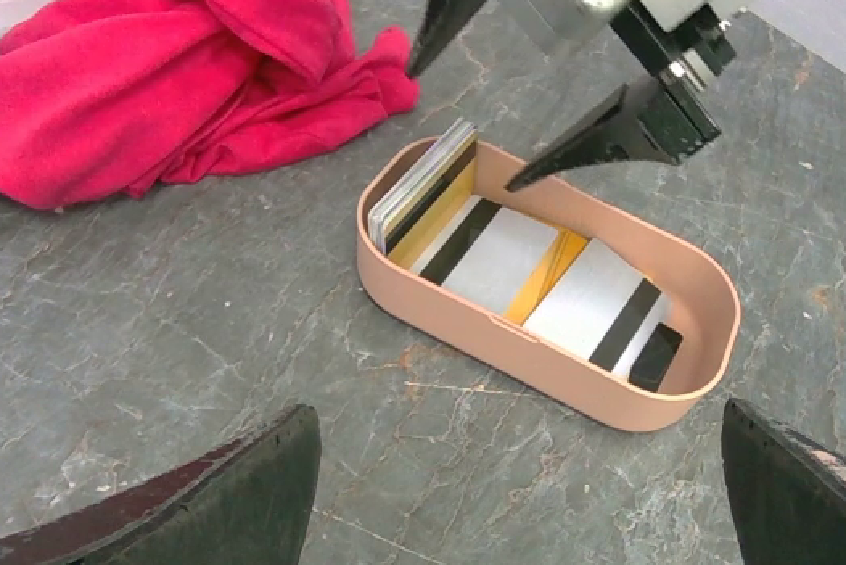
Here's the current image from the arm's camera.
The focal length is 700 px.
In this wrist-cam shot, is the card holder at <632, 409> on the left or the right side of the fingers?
Pretty sure it's right.
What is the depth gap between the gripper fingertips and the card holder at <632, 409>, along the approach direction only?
9.2 centimeters.
